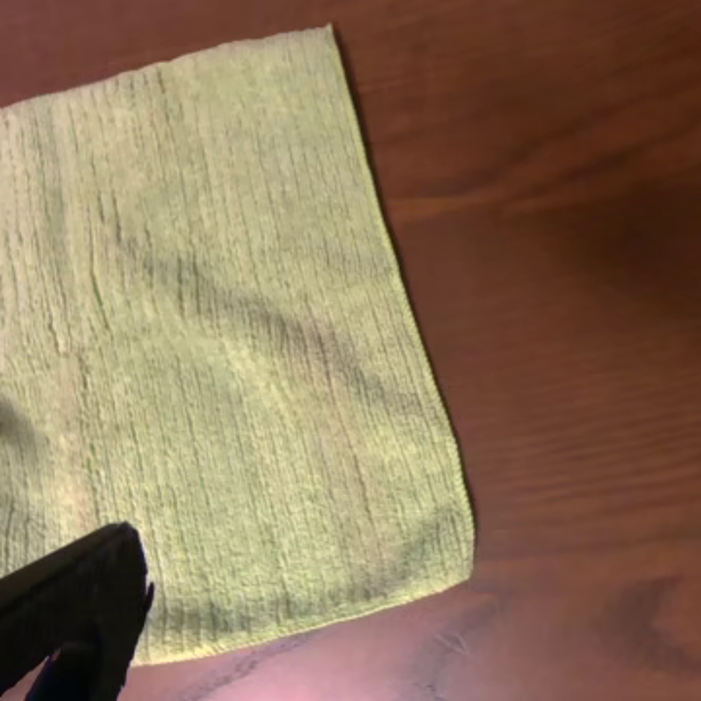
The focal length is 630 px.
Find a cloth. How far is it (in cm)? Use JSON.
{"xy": [131, 351], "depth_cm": 31.5}
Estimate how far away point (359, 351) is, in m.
0.31
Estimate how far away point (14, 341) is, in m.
0.32
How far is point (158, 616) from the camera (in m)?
0.29
